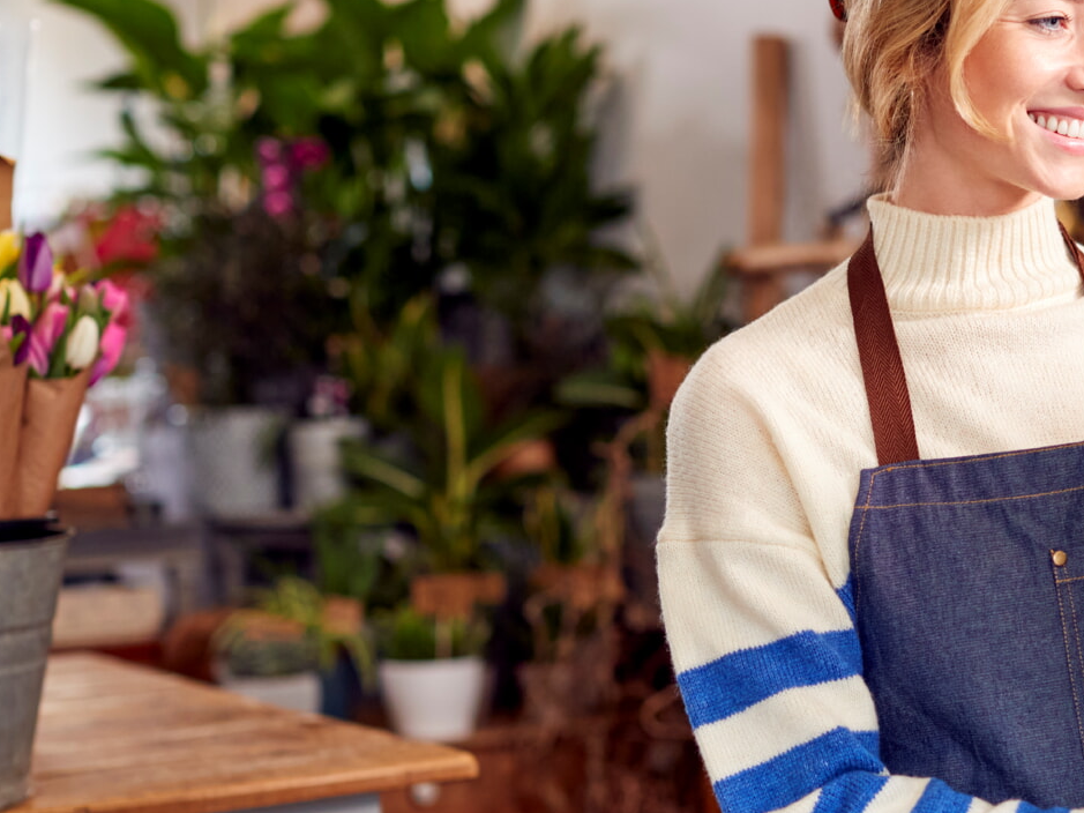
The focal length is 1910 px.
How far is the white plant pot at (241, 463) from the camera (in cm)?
420.3
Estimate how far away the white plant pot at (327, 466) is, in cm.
412.9
